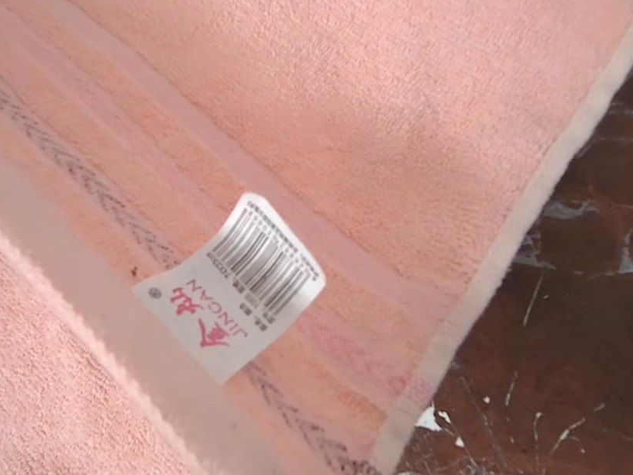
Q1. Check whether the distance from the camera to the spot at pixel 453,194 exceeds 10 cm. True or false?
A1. True.

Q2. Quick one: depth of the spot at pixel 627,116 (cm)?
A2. 21.6 cm.

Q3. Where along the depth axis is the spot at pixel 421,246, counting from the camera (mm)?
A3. 209 mm.

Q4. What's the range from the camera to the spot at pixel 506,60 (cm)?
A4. 21.7 cm.

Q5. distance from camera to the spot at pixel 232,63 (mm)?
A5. 226 mm.

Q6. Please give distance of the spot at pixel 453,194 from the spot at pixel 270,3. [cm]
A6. 11.1 cm.

